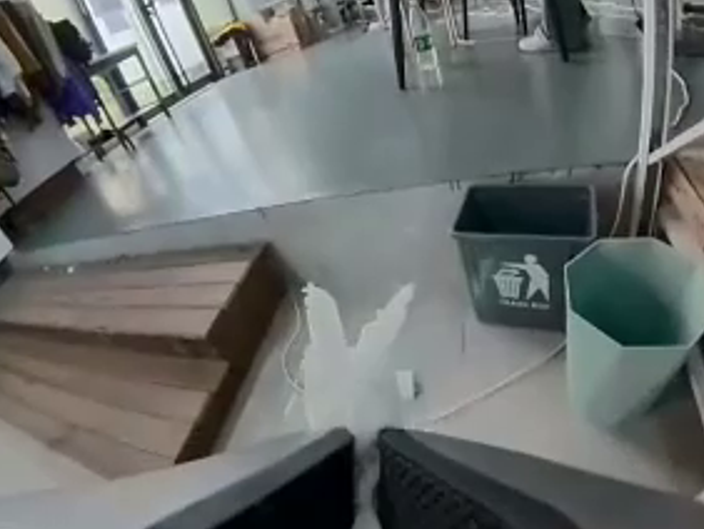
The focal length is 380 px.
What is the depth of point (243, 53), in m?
4.720
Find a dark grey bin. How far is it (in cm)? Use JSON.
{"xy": [508, 280], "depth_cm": 72.5}
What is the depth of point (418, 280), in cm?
102.1
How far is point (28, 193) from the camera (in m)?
2.042
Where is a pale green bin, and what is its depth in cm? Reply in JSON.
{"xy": [640, 300], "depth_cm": 56.8}
